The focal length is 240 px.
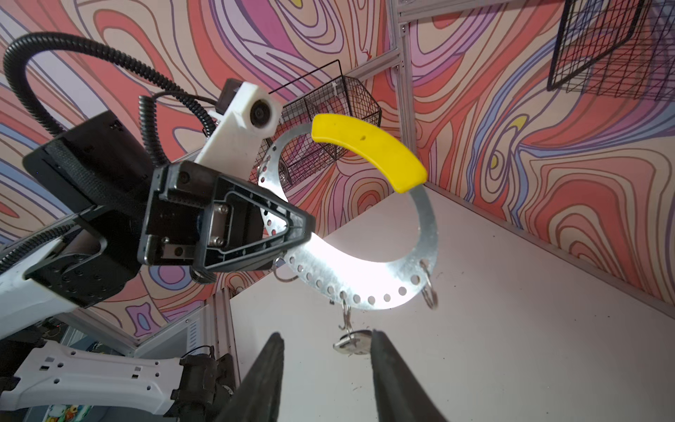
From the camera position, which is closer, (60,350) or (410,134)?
(60,350)

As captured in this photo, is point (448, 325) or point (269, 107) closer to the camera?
point (269, 107)

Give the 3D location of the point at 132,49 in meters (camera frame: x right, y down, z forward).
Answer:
(-0.355, -0.281, 0.438)

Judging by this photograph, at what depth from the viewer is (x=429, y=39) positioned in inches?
22.97

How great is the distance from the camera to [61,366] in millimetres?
324

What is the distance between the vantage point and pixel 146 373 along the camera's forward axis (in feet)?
1.218

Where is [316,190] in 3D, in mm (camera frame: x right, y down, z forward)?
(-24, -59, 743)

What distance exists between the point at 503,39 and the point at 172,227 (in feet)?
2.040

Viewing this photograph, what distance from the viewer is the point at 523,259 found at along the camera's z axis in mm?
519

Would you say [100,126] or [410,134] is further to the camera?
[410,134]

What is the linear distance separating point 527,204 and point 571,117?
19.8 centimetres

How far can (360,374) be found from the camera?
458 mm

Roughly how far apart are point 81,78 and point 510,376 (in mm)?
886

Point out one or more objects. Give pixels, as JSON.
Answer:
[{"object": "small wire ring", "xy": [352, 345]}]

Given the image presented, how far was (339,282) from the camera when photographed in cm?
12.9

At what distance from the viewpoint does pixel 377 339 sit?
8.7 cm

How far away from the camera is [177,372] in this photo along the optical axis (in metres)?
0.399

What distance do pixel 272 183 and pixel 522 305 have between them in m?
0.544
